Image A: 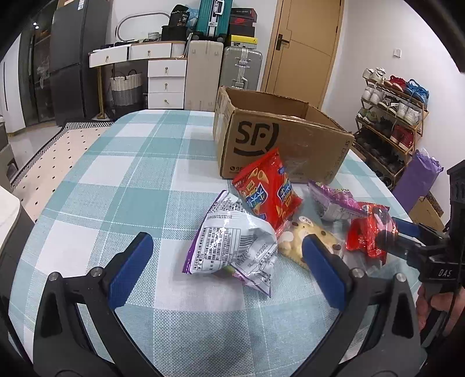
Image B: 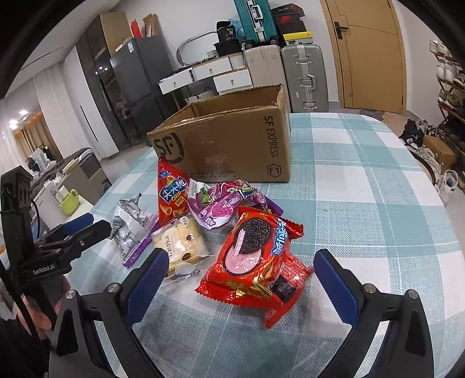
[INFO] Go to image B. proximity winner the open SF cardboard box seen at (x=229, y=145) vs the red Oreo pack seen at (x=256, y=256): the red Oreo pack
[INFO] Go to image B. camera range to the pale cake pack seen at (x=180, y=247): 6.8 inches
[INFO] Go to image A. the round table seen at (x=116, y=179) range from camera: 9.5 inches
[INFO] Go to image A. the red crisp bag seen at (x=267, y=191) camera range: 8.6 inches
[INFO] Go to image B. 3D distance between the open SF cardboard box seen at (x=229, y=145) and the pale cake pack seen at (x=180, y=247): 5.2 inches
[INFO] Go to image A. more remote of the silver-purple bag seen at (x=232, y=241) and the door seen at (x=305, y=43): the door
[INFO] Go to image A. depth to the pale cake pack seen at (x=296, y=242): 7.1 inches
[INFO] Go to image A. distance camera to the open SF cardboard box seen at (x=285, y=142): 9.7 inches
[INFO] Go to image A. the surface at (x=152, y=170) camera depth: 10.8 inches
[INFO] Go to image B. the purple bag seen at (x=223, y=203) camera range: 6.2 inches
